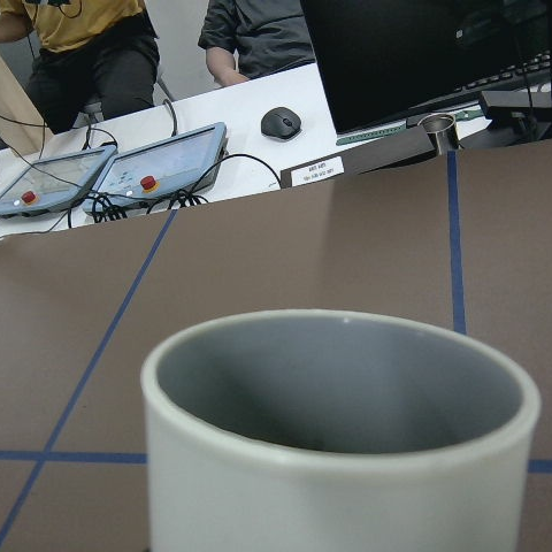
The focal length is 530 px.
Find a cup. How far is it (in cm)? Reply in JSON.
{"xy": [309, 430], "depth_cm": 16.0}
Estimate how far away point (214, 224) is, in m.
0.732
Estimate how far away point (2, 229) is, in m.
1.235
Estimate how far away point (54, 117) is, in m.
1.809
